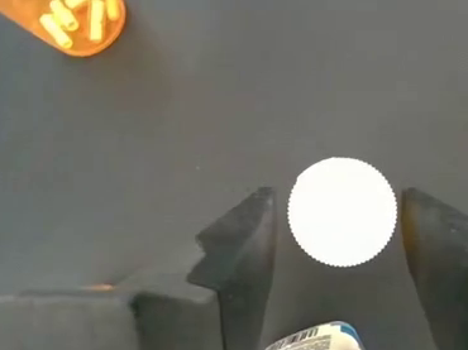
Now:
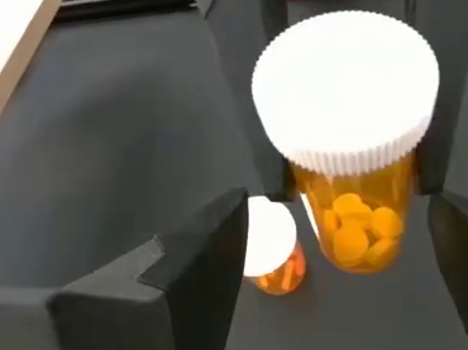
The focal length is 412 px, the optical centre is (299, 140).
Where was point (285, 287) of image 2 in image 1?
[96, 39]
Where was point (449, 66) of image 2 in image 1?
moved
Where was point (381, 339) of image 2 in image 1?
[241, 74]
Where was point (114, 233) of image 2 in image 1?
out of view
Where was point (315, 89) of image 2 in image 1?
moved
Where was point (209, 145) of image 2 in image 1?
out of view
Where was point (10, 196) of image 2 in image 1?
out of view
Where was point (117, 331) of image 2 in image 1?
on the gripper
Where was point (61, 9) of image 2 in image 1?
out of view
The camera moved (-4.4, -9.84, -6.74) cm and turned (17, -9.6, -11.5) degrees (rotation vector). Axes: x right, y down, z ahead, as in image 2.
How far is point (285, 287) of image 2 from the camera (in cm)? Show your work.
In image 1: (96, 39)
Lens distortion: small
Corrected for the turn = (96, 39) rotated by (-17, 9.6, 11.5) degrees = (191, 137)
Shift in y = 137 − 287 = -150 px
Pixels from centre = 137 − 140 = -3 px
Depth = (focal length × move down − pixels from centre × move ahead) ÷ shift = (412 × (-9.84) − (-3) × (-6.74)) ÷ (-150) = (-4054.08 − 20.22) ÷ (-150) = -4074.3 ÷ (-150) = 27.2 cm
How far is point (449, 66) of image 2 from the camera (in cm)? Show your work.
In image 1: it moved, so can't triangulate
Depth by eye ≈ 7.1 cm
